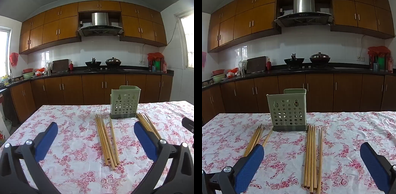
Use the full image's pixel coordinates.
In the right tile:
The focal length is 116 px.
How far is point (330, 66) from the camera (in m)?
1.911
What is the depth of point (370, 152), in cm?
8.7
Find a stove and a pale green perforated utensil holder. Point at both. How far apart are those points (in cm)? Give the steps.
Stove: at (306, 67), depth ≈ 165.8 cm
Pale green perforated utensil holder: at (287, 111), depth ≈ 38.7 cm
Offset in the image plane ≈ 65.5 cm
Depth offset = 165.8 − 38.7 = 127.1 cm
Distance = √(offset in the image plane² + depth offset²) = √(65.5² + 127.1²) = 143.0 cm
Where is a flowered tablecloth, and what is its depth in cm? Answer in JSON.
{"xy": [378, 131], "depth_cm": 39.1}
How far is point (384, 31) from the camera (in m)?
1.301
